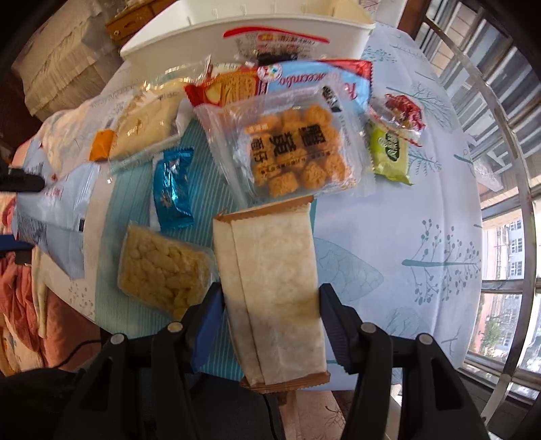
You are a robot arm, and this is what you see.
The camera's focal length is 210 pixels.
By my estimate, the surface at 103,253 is 17.8 centimeters from the camera.
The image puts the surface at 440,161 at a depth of 17.2 centimeters.
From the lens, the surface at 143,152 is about 17.1 centimeters away.
